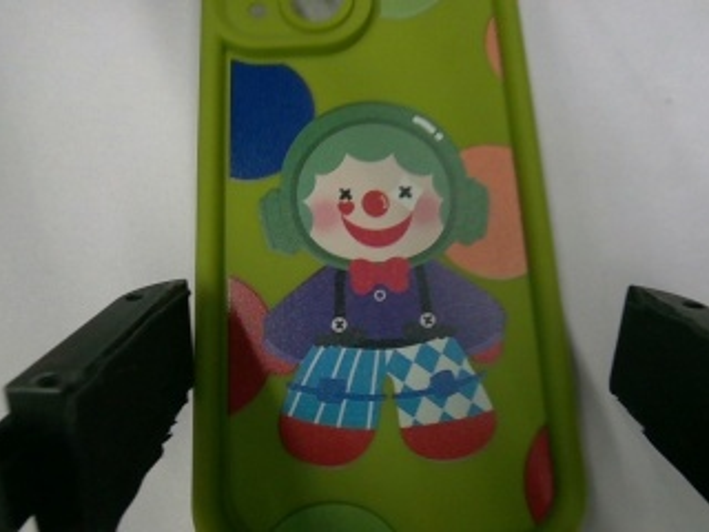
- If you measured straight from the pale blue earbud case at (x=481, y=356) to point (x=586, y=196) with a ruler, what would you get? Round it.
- I don't see the pale blue earbud case anywhere in the frame.
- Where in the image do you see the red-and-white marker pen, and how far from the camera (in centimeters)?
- I can't see the red-and-white marker pen here.
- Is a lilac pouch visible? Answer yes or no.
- no
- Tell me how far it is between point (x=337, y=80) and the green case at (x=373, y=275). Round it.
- 5 centimetres
